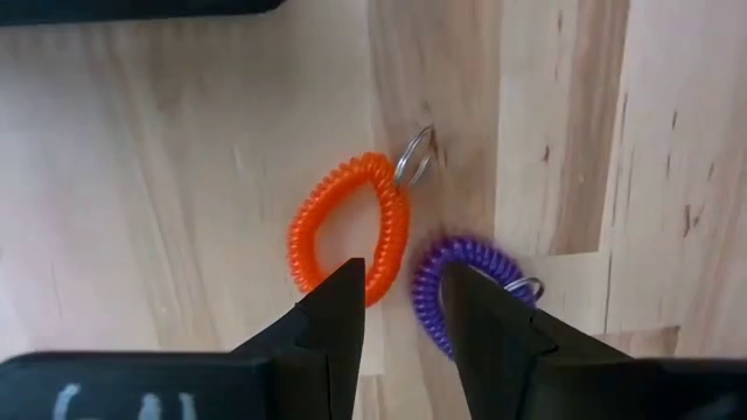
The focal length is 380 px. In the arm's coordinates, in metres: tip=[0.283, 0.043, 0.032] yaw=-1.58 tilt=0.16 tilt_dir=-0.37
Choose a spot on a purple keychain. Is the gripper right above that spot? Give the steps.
Purple keychain: pixel (430, 289)
Going straight down, the gripper lands at: (401, 254)
Offset right in the image ≈ 0.011 m
Offset up in the image ≈ -0.016 m
Image right, in the arm's axes = (cos(yaw), sin(yaw)) = (cos(-1.58), sin(-1.58)) = (-0.009, -1.000)
Image up, in the arm's axes = (-sin(yaw), cos(yaw)) = (1.000, -0.009)
Move = offset right · image right + offset up · image up = 0.011 · (-0.009, -1.000) + (-0.016) · (1.000, -0.009) = (-0.016, -0.011) m
New position = tip + move = (0.283, 0.043) + (-0.016, -0.011) = (0.267, 0.032) m
Distance to move = √((-0.016)² + (-0.011)²) = 0.019 m
Lined up (within 0.02 m)? 0.019 < 0.02, so yes
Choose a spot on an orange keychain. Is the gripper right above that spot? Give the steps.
Orange keychain: pixel (348, 225)
Going straight down, the gripper lands at: (401, 254)
Offset right in the image ≈ -0.019 m
Offset up in the image ≈ 0.008 m
Image right, in the arm's axes = (cos(yaw), sin(yaw)) = (cos(-1.58), sin(-1.58)) = (-0.009, -1.000)
Image up, in the arm's axes = (-sin(yaw), cos(yaw)) = (1.000, -0.009)
Move = offset right · image right + offset up · image up = -0.019 · (-0.009, -1.000) + 0.008 · (1.000, -0.009) = (0.008, 0.019) m
New position = tip + move = (0.283, 0.043) + (0.008, 0.019) = (0.291, 0.062) m
Distance to move = √(0.008² + 0.019²) = 0.021 m
Lined up (within 0.02 m)? 0.021 ≥ 0.02, so no
